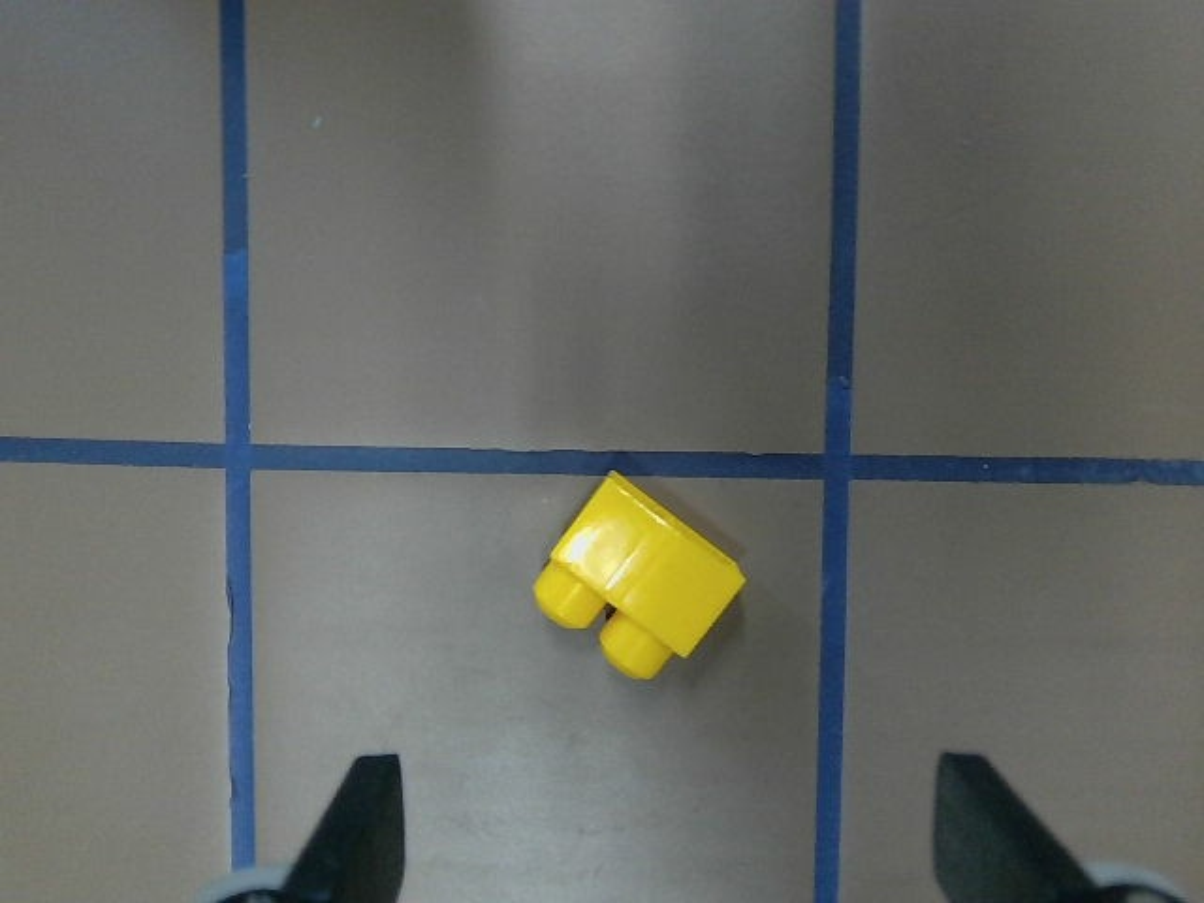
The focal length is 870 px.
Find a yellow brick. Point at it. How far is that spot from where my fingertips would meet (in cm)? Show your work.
Where the fingertips would meet: pixel (674, 768), depth ≈ 16.0 cm
Yellow brick: pixel (640, 580), depth ≈ 31.9 cm
Forward = object depth - fingertip depth = 31.9 - 16.0 = 15.9 cm
Right of the fingertips ≈ 0.0 cm
Down from the fingertips ≈ -1.2 cm
Straight-line distance = sqrt(forward^2 + right^2 + down^2) = sqrt(15.9^2 + 0.0^2 + (-1.2)^2) = 15.9 cm
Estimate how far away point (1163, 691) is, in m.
0.347
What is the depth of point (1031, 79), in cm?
33.7
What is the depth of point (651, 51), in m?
0.340
